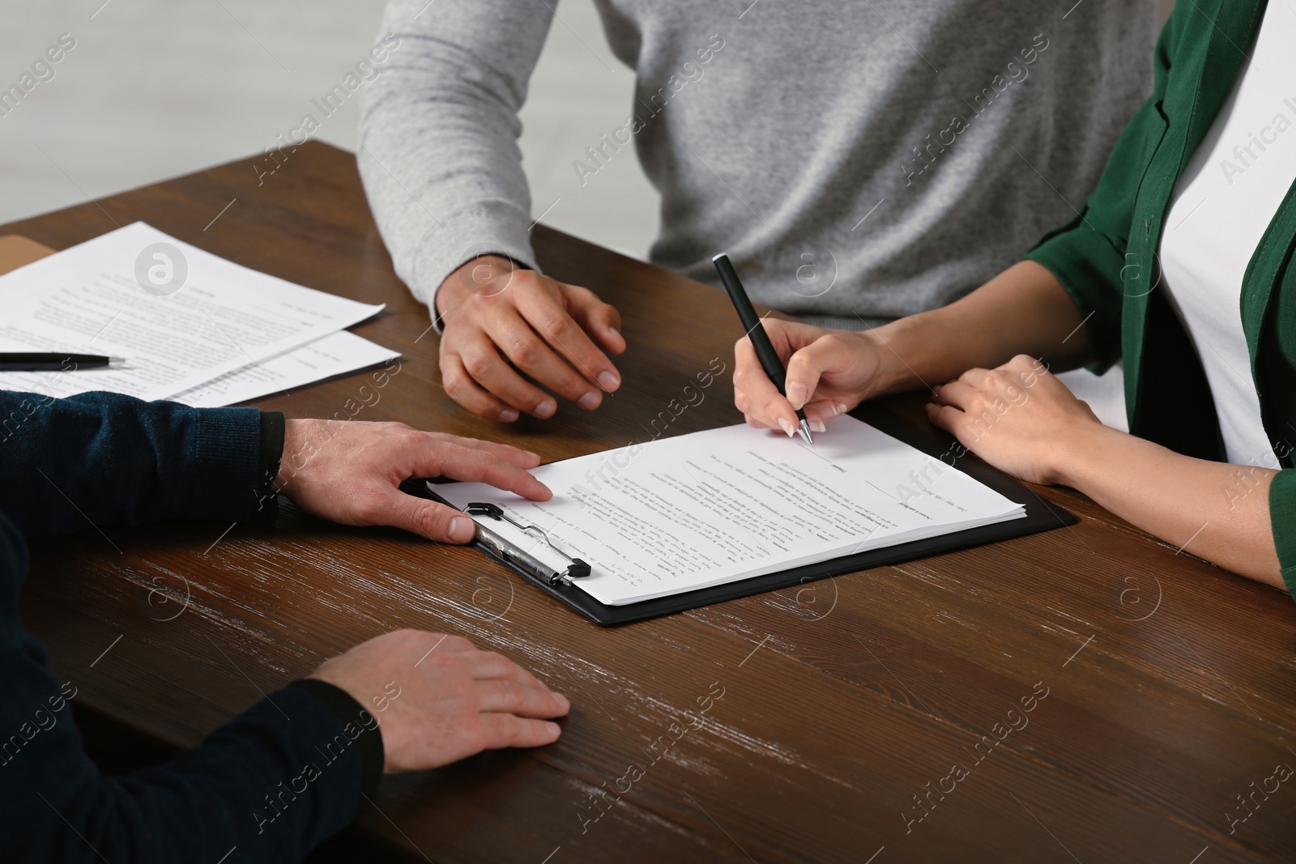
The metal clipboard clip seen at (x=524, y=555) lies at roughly 0.910 metres from the camera.
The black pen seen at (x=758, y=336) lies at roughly 1.092 metres from the camera.
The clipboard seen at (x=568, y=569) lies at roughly 0.899 metres from the camera.
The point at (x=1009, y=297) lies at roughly 1.210 metres from the camera.
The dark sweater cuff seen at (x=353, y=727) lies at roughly 0.773 metres from the camera.
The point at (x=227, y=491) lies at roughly 0.927 metres from the camera.
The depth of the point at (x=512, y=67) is 1.404 metres.
